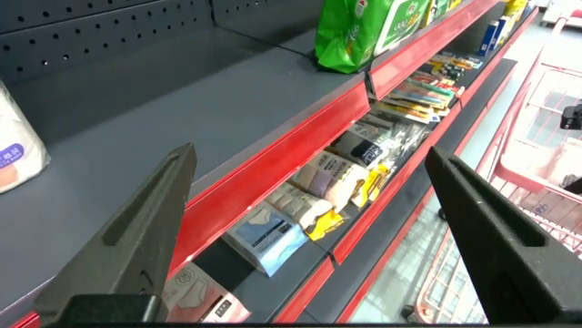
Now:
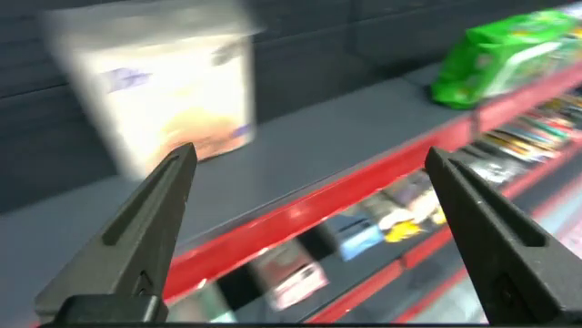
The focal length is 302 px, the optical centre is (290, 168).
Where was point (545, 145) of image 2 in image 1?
[439, 105]
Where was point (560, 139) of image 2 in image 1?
[449, 98]
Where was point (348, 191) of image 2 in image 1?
[220, 210]
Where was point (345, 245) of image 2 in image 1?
[265, 258]
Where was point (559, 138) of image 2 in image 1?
[449, 97]
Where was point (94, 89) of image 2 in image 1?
out of view
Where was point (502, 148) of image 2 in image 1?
[403, 114]
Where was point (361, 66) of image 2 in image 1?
[231, 41]
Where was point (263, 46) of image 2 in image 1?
[83, 27]
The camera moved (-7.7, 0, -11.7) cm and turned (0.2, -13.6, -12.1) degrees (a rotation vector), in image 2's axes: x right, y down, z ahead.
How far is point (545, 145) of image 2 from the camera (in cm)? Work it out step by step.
Same point in image 1: (439, 105)
Lens distortion: small
Corrected for the turn = (439, 105) rotated by (-0.2, 13.6, 12.1) degrees = (554, 142)
Shift in x = 554 - 545 = 9 px, too small to triangulate
Estimated depth ≈ 102.2 cm
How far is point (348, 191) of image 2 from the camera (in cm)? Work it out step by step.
Same point in image 1: (220, 210)
Lens distortion: small
Corrected for the turn = (220, 210) rotated by (-0.2, 13.6, 12.1) degrees = (285, 202)
Shift in x = 285 - 348 = -63 px
Pixels from centre = 285 - 290 = -5 px
Depth = (focal length · move right - pixels from centre · move ahead) / shift = (302 · (-7.7) - (-5) · (-11.7)) / (-63) = (-2325.4 - 58.5) / (-63) = -2383.9 / (-63) = 37.8 cm
